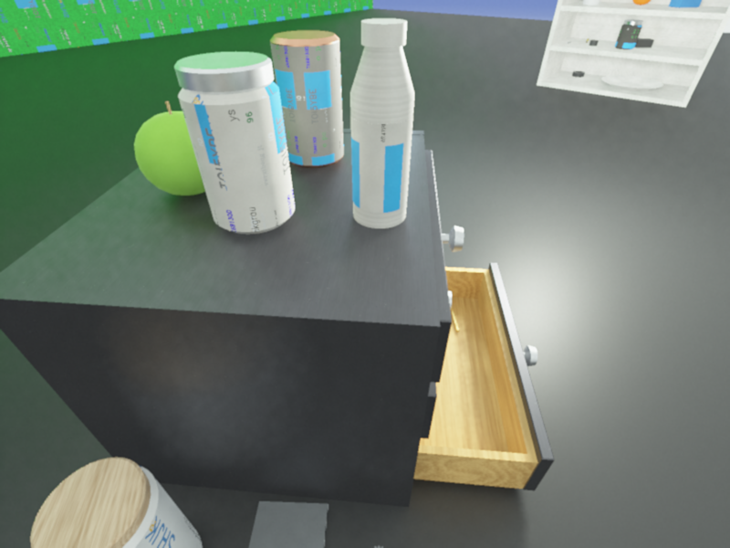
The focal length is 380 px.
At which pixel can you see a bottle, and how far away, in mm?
[381, 125], 273 mm

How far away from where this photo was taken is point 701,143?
1.24 metres

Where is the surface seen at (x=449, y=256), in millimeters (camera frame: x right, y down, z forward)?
(169, -36, 772)

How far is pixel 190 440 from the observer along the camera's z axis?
365mm

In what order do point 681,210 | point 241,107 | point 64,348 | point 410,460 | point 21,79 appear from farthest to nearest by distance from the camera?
point 21,79, point 681,210, point 410,460, point 64,348, point 241,107

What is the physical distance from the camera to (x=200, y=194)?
0.38 metres

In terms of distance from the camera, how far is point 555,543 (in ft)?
1.28

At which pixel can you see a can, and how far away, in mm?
(309,96), 373 mm

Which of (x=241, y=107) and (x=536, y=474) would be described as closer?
(x=241, y=107)

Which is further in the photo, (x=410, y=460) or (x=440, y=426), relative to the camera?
(x=440, y=426)

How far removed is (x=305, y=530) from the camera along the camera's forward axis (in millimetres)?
395

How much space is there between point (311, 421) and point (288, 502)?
6.19 inches

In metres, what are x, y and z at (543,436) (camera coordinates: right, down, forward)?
(0.180, 0.163, 0.388)

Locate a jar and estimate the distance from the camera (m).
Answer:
(237, 138), 0.266 m

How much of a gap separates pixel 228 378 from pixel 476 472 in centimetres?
27.9

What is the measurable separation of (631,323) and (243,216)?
2.081 feet

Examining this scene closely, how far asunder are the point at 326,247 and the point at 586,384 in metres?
0.45

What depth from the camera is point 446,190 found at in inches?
39.12

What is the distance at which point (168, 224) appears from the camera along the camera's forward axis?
33.4 cm

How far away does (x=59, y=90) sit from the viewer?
1.78 m
